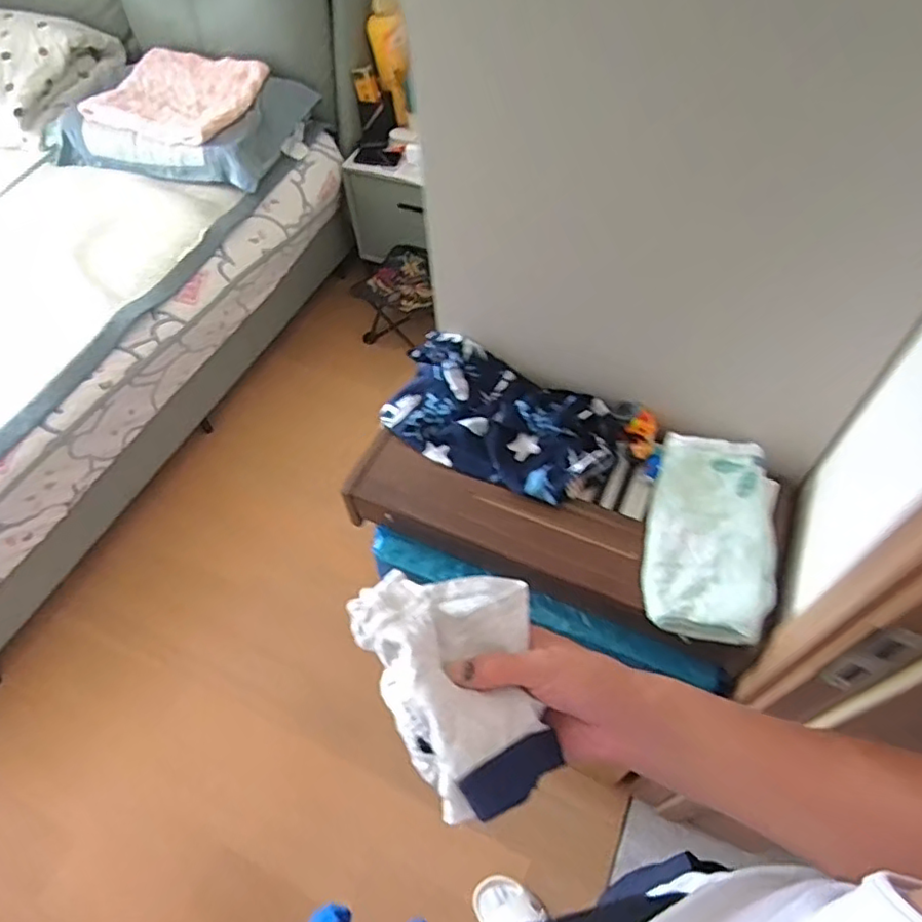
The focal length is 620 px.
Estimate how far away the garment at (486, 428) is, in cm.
89.4
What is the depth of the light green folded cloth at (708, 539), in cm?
78.6
